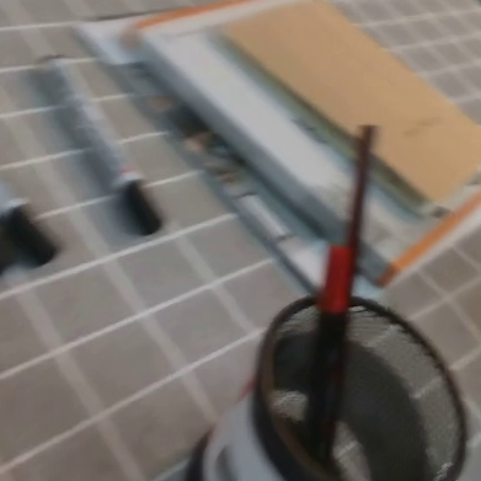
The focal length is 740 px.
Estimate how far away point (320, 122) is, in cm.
51.3
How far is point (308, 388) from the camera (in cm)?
29.9
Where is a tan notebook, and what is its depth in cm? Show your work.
Position in the image: (304, 43)
Endpoints: (265, 11), (470, 176)
Apparent size = sqrt((470 - 265)^2 + (176 - 11)^2) = 263 px
Actual size: about 20.0 cm
Distance from the camera = focal length * actual size / apparent size = 740 * 20.0 / 263 = 56.3 cm
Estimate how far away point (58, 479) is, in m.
0.312
